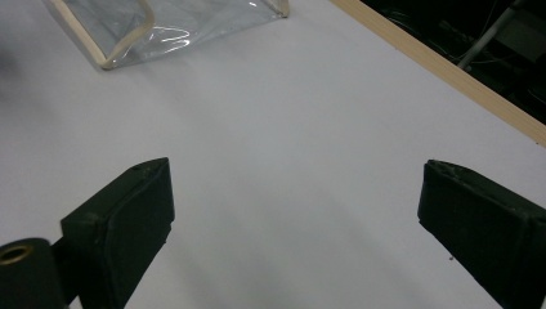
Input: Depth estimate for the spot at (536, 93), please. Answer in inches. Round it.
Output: Approximately 32 inches
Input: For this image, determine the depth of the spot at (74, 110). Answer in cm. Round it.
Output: Approximately 24 centimetres
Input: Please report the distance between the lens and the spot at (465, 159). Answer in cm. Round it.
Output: Approximately 29 centimetres
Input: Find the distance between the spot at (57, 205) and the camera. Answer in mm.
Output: Approximately 197 millimetres
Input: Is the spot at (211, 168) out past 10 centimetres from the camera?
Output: Yep
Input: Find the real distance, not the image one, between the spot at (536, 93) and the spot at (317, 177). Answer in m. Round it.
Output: Approximately 0.95 metres
